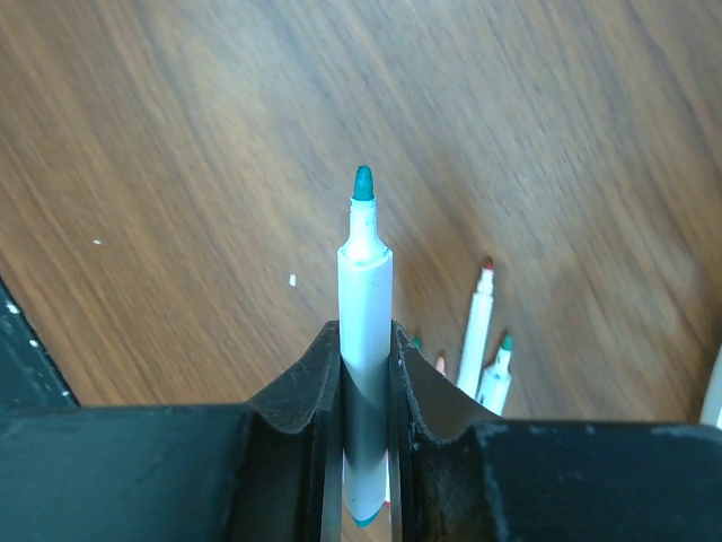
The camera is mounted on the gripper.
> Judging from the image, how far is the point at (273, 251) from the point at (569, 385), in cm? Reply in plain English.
It's about 15.4 cm.
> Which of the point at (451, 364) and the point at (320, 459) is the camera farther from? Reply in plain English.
The point at (451, 364) is farther.
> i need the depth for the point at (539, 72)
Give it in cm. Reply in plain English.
Around 17.9 cm.
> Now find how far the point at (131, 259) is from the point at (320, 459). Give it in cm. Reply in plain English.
They're about 20.8 cm apart.
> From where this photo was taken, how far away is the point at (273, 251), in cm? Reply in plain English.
Maybe 21.8 cm.
